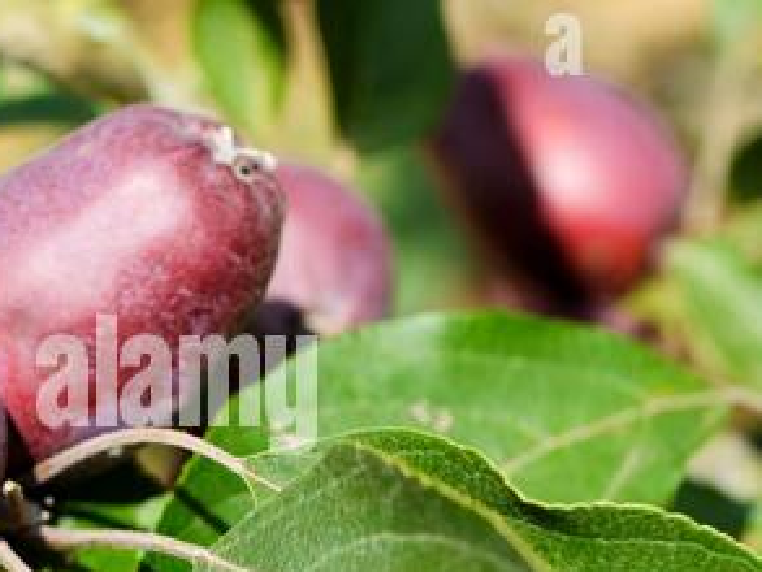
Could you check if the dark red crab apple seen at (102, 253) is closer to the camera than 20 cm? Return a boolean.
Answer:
false
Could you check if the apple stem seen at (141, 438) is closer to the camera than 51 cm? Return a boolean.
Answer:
true
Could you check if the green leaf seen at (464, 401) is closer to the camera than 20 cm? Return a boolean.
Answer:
false
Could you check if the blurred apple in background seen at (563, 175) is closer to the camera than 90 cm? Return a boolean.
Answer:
true
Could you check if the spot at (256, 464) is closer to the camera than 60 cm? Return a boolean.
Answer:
true
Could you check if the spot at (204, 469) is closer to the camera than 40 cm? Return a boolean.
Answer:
true
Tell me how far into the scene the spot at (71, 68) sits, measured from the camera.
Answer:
roughly 36 cm
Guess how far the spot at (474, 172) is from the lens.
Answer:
roughly 40 cm
